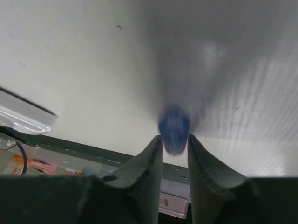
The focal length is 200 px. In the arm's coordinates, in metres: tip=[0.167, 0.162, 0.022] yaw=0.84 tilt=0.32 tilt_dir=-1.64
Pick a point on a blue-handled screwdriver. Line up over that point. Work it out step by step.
Blue-handled screwdriver: pixel (175, 126)
Where the gripper would land: (175, 137)
Offset right in the picture ≈ -0.002 m
Offset up in the picture ≈ 0.011 m
Picture right, in the arm's axes = (cos(yaw), sin(yaw)) = (cos(0.84), sin(0.84)) = (0.667, 0.745)
Picture up, in the arm's axes = (-sin(yaw), cos(yaw)) = (-0.745, 0.667)
Move = offset right * picture right + offset up * picture up = -0.002 * (0.667, 0.745) + 0.011 * (-0.745, 0.667) = (-0.010, 0.006) m
New position = tip + move = (0.167, 0.162) + (-0.010, 0.006) = (0.157, 0.168) m
Length of the move = sqrt((-0.010)^2 + 0.006^2) = 0.012 m
Already lined up (within 0.02 m)? 0.012 < 0.02, so yes
